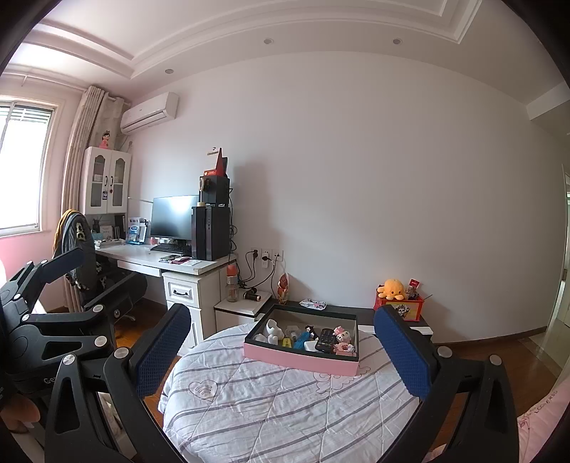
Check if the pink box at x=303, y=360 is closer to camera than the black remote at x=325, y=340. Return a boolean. True
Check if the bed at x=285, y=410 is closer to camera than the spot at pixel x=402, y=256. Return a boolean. True
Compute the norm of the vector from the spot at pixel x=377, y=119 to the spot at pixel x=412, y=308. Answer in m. Approximately 1.396 metres.
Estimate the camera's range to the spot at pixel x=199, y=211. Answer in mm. Around 1384 millimetres.
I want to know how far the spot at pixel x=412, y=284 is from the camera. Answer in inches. 55.2 inches from the camera.
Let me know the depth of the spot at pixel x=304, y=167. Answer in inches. About 60.6 inches.
